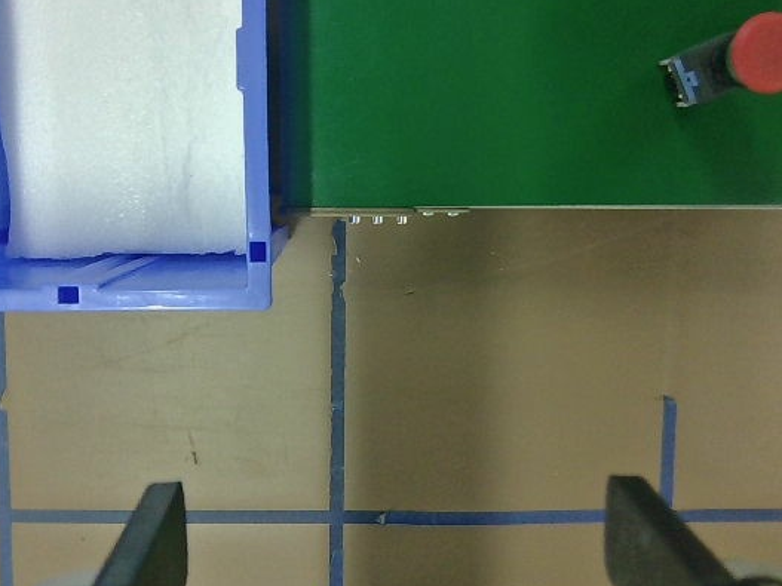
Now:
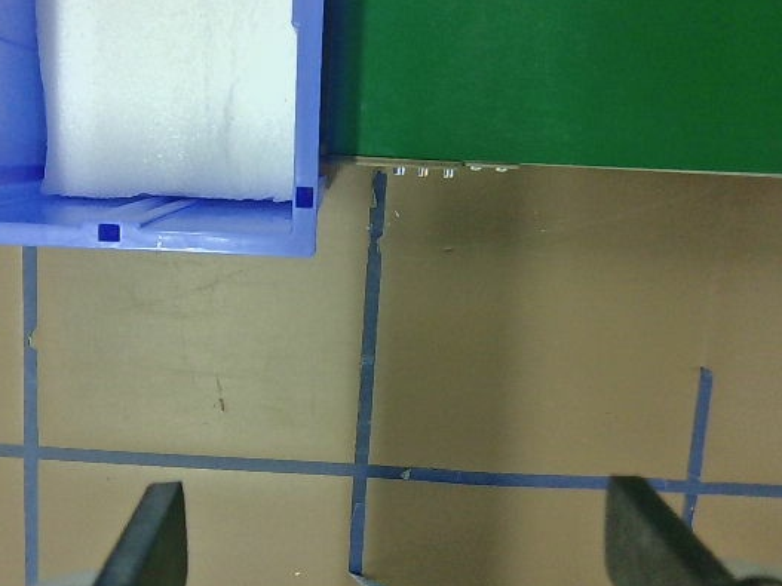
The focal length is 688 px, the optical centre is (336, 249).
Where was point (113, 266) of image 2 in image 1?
[81, 325]
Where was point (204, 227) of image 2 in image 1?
[162, 285]
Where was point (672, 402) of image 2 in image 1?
[639, 432]
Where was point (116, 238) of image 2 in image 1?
[75, 299]
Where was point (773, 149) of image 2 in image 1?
[710, 182]
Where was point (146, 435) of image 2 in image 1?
[119, 493]
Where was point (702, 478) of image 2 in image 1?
[674, 506]
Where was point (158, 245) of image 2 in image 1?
[117, 305]
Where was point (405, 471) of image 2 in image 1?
[381, 515]
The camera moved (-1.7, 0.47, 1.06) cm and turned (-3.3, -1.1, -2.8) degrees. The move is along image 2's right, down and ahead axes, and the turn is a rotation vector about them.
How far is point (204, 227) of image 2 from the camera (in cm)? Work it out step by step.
Same point in image 1: (162, 285)
Lens distortion: small
Corrected for the turn = (162, 285) rotated by (3.3, 1.1, 2.8) degrees = (176, 237)
Disparity in x = 176 - 204 = -28 px
Pixels from centre = 176 - 336 = -160 px
Depth = (focal length * move right - pixels from centre * move ahead) / disparity = (688 * (-1.7) - (-160) * 1.06) / (-28) = (-1169.6 - (-169.6)) / (-28) = -1000 / (-28) = 35.7 cm
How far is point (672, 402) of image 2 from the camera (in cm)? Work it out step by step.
Same point in image 1: (639, 432)
Lens distortion: small
Corrected for the turn = (639, 432) rotated by (3.3, 1.1, 2.8) degrees = (642, 406)
Disparity in x = 642 - 672 = -30 px
Pixels from centre = 642 - 336 = 306 px
Depth = (focal length * move right - pixels from centre * move ahead) / disparity = (688 * (-1.7) - 306 * 1.06) / (-30) = (-1169.6 - 324.36) / (-30) = -1493.96 / (-30) = 49.8 cm
